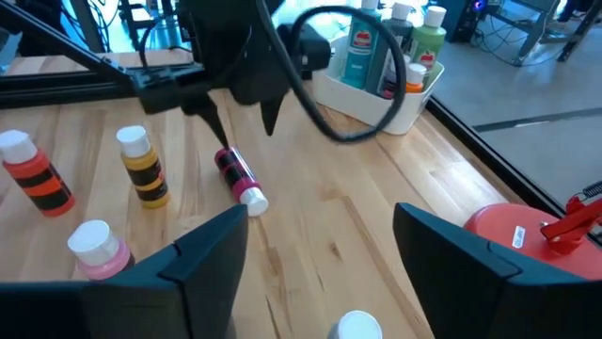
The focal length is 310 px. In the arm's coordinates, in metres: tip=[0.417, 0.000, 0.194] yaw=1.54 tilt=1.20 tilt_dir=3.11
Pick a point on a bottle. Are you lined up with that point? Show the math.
Bottle: at (25, 161)
Going straight down, the gripper lands: below the picture
Offset right in the picture ≈ -0.273 m
Offset up in the picture ≈ 0.150 m
Picture right, in the arm's axes = (cos(yaw), sin(yaw)) = (cos(1.54), sin(1.54)) = (0.031, 1.000)
Picture up, in the arm's axes = (-sin(yaw), cos(yaw)) = (-1.000, 0.031)
Move = offset right * picture right + offset up * picture up = -0.273 * (0.031, 1.000) + 0.150 * (-1.000, 0.031) = (-0.158, -0.268) m
Target = tip + move = (0.417, 0.000) + (-0.158, -0.268) = (0.259, -0.268) m
Distance to move = sqrt((-0.158)^2 + (-0.268)^2) = 0.311 m
Lined up (within 0.02 m)? 0.311 >= 0.02, so no
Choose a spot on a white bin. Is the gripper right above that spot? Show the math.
White bin: at (360, 104)
Going straight down, the gripper lands: below the picture
Offset right in the picture ≈ 0.088 m
Offset up in the picture ≈ 0.363 m
Picture right, in the arm's axes = (cos(yaw), sin(yaw)) = (cos(1.54), sin(1.54)) = (0.031, 1.000)
Picture up, in the arm's axes = (-sin(yaw), cos(yaw)) = (-1.000, 0.031)
Move = offset right * picture right + offset up * picture up = 0.088 * (0.031, 1.000) + 0.363 * (-1.000, 0.031) = (-0.360, 0.099) m
Target = tip + move = (0.417, 0.000) + (-0.360, 0.099) = (0.057, 0.099) m
Distance to move = sqrt((-0.360)^2 + 0.099^2) = 0.373 m
Lined up (within 0.02 m)? 0.373 >= 0.02, so no
